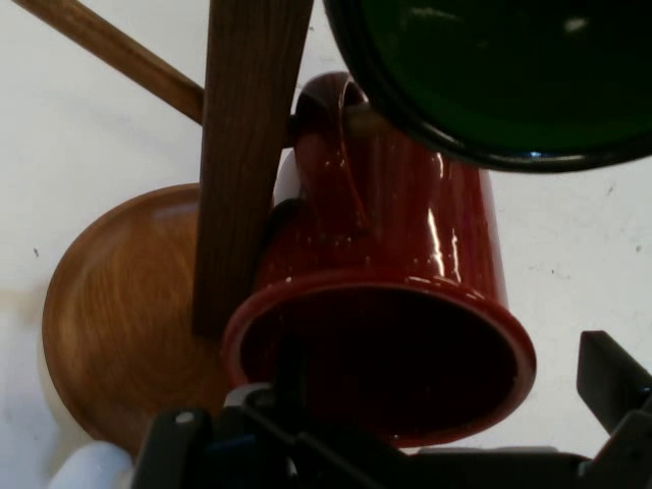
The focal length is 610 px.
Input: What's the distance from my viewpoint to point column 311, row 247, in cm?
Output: Depth: 18.6 centimetres.
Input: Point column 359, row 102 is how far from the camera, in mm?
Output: It's about 178 millimetres away.
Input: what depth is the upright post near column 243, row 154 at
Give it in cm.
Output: I'd estimate 17.6 centimetres.
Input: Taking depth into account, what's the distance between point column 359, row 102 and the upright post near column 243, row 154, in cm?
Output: Somewhere around 3.6 centimetres.
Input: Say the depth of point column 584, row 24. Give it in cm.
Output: The camera is 11.1 centimetres from point column 584, row 24.
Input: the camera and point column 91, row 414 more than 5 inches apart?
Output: Yes.
